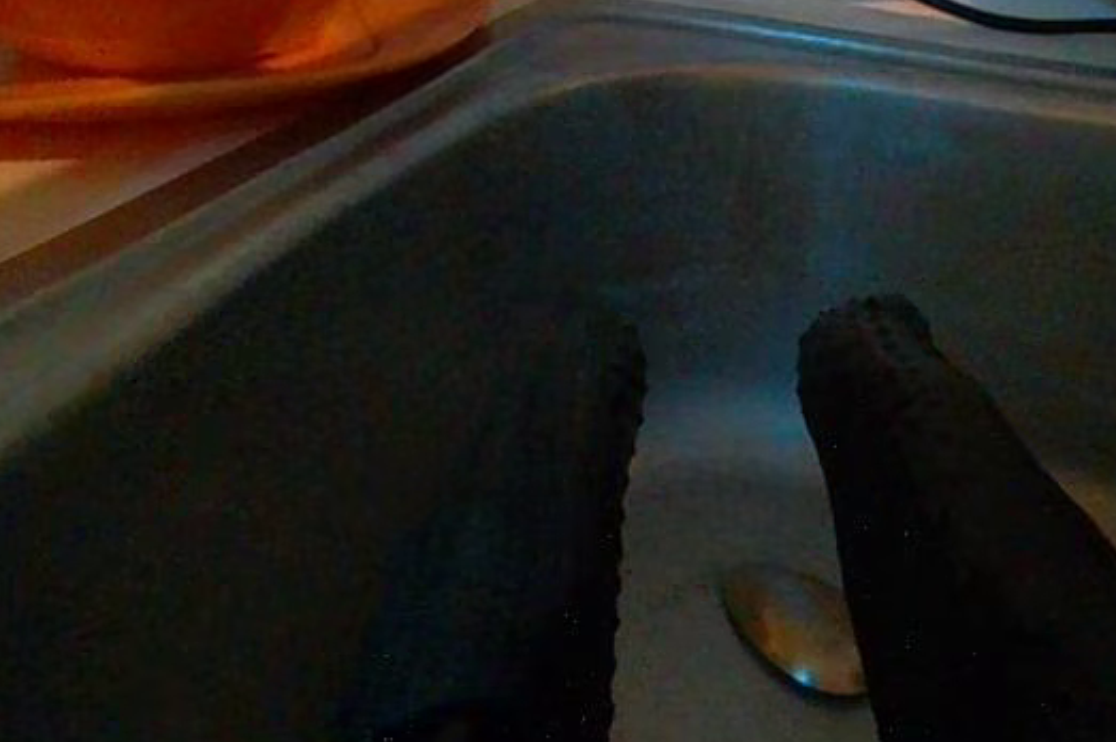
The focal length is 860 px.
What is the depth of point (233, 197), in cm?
20.5
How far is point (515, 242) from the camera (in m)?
0.283
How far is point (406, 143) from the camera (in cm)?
24.2
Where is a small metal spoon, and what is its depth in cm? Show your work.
Pixel: (796, 630)
Opposite edges: (773, 565), (804, 689)
Size in the image = sqrt((804 - 773)^2 + (689 - 565)^2) = 128 px
Physical size: about 4.5 cm
Depth = focal length * physical size / size in the image = 860 * 4.5 / 128 = 30.2 cm
